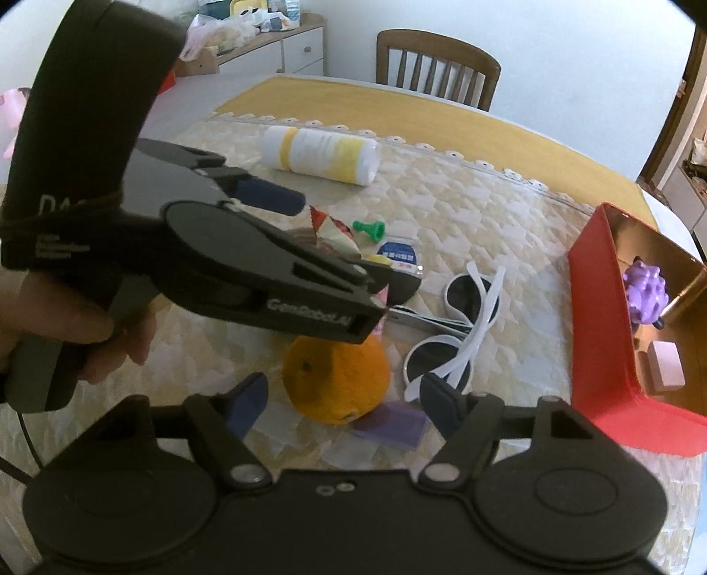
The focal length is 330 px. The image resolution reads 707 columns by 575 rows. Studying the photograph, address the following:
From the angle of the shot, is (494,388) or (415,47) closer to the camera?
(494,388)

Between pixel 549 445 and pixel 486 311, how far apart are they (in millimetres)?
140

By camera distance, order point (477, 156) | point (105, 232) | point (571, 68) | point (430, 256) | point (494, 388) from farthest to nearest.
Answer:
1. point (571, 68)
2. point (477, 156)
3. point (430, 256)
4. point (494, 388)
5. point (105, 232)

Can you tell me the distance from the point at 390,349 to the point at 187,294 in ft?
0.460

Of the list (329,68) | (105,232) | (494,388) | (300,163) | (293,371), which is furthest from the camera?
(329,68)

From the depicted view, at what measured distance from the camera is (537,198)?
0.983 ft

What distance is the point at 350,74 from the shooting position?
3.337 feet

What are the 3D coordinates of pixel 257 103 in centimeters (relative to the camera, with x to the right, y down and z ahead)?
(-13.3, -29.8, 41.5)

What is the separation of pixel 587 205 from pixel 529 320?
221mm

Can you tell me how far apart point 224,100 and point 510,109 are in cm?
97.2

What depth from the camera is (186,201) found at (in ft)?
0.323

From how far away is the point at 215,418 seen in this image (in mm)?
75

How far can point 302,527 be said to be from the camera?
43mm

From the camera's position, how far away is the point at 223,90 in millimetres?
471

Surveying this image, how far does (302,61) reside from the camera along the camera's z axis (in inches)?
33.96

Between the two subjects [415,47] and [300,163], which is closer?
[300,163]

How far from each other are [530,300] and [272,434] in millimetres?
206

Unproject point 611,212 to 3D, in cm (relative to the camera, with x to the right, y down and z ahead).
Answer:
(23.3, -7.9, 21.0)

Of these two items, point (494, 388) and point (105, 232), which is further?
point (494, 388)

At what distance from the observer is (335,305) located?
4.40 inches

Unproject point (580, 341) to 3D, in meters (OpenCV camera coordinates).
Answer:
(0.170, 0.028, 0.193)

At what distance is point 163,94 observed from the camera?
1.652 feet

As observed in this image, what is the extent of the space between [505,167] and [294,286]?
340 millimetres
